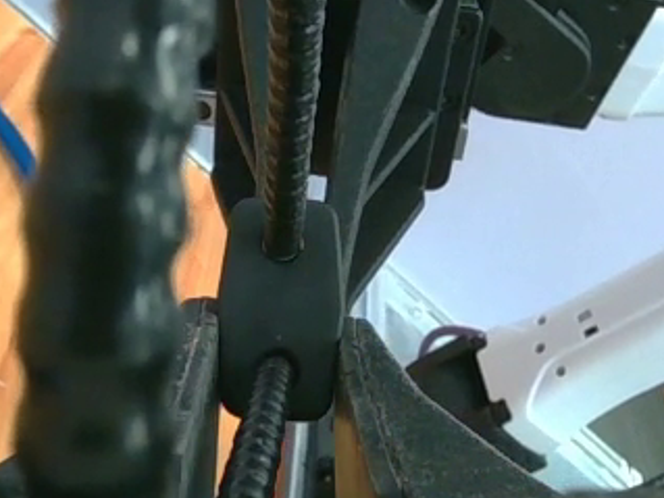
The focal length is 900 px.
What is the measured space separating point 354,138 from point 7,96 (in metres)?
0.464

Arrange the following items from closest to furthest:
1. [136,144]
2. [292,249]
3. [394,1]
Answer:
[136,144], [292,249], [394,1]

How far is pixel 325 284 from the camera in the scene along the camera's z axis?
0.437 ft

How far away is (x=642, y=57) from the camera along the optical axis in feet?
1.043

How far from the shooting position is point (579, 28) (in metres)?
0.301

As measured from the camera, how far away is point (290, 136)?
11.2 centimetres

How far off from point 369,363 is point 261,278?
24 mm

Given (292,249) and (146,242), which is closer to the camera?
(146,242)

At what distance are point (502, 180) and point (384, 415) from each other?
29.17 inches

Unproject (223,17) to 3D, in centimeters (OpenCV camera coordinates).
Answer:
(-2.4, -5.2, 19.9)

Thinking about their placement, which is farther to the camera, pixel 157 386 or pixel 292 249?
pixel 292 249

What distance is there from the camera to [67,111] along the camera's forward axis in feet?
0.158

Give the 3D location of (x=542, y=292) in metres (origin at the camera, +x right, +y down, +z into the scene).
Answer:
(0.204, 0.042, 0.894)

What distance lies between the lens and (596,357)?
0.488 meters

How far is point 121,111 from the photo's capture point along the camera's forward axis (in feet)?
0.159

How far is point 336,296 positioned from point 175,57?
8.4 centimetres

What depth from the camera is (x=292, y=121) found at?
0.109 m

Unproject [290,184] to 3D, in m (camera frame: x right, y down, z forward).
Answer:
(-0.006, -0.009, 0.120)

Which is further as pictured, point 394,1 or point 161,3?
point 394,1

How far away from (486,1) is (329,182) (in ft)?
0.237

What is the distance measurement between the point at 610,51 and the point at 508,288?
59.5 centimetres

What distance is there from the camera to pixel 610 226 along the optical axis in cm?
84.3

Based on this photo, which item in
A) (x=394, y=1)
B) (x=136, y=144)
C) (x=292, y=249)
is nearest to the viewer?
(x=136, y=144)
